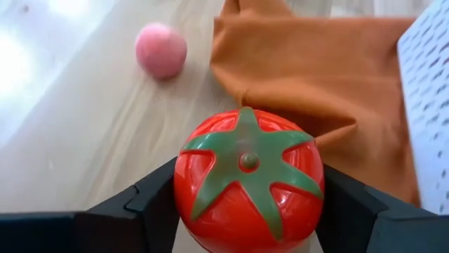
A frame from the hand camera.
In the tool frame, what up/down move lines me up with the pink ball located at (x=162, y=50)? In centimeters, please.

up 5.3 centimeters

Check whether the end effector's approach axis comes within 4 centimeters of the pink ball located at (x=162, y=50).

no

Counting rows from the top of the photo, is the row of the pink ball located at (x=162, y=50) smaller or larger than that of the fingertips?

smaller

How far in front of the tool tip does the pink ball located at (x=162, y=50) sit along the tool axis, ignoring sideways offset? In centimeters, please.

approx. 5.0 centimeters

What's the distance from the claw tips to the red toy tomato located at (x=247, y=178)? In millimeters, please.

approx. 37 millimeters

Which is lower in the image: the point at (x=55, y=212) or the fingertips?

the point at (x=55, y=212)

